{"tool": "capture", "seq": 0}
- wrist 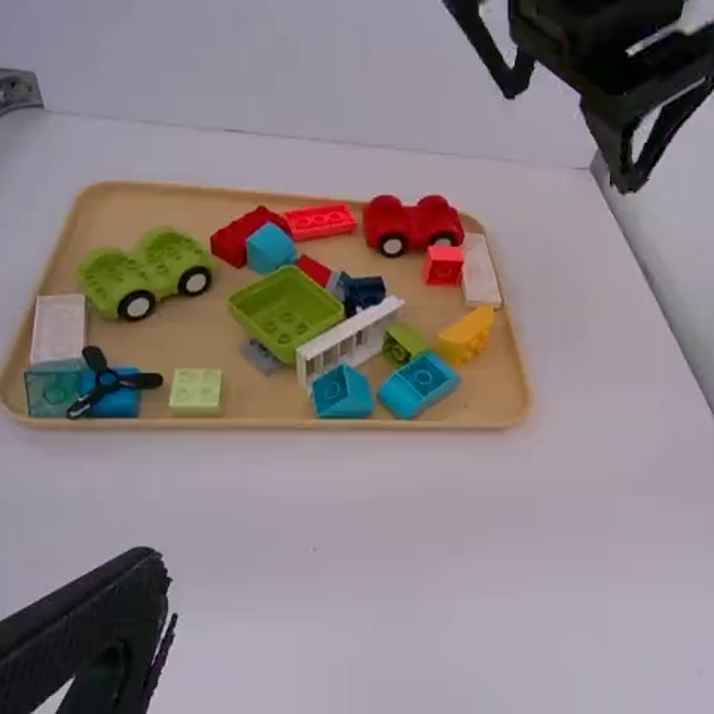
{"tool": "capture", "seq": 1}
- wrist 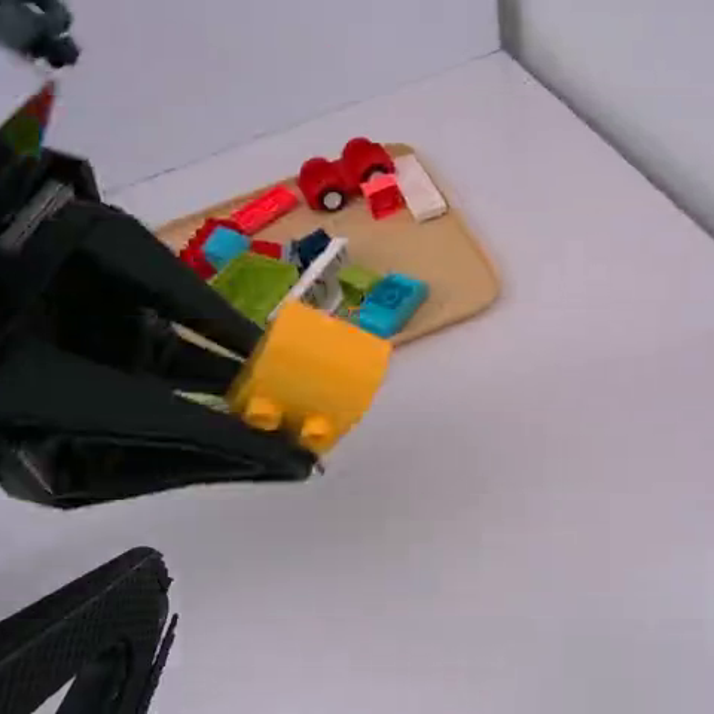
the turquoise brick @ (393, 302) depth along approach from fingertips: 0.373 m
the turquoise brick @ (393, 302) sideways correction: left: 0.044 m
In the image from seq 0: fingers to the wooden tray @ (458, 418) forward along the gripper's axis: 0.321 m
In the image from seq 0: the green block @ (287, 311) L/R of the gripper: left
